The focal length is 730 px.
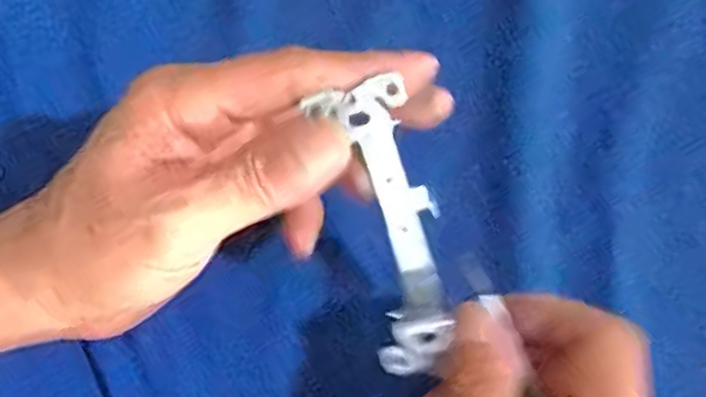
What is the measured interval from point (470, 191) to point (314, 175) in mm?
114

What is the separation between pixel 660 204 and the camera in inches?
12.18

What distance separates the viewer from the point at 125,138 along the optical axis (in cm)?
22.6

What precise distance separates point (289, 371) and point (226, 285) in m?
0.04

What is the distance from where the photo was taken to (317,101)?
22.8 centimetres

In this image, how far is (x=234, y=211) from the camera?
8.69 inches

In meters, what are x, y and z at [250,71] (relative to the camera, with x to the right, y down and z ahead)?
(-0.032, -0.040, 0.227)

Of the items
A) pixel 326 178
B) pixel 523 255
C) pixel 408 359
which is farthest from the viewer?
pixel 523 255

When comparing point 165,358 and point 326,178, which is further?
point 165,358

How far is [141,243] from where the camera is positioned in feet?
0.71

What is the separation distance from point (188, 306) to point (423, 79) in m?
0.14

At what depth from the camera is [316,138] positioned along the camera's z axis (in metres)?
0.22

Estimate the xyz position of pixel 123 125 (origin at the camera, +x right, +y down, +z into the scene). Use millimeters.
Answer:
(-72, -23, 228)

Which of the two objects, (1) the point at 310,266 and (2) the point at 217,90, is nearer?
(2) the point at 217,90

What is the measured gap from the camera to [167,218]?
0.703ft

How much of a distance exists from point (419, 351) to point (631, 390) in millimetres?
73

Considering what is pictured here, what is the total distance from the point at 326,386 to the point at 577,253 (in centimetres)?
11.9

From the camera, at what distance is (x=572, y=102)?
0.33 meters

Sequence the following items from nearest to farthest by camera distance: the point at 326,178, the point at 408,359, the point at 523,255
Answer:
the point at 326,178 → the point at 408,359 → the point at 523,255

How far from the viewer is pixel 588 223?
30.9cm

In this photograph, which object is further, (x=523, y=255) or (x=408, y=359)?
(x=523, y=255)

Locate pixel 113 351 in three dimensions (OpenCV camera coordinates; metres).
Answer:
(-0.100, 0.064, 0.304)

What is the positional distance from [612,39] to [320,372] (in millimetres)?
203
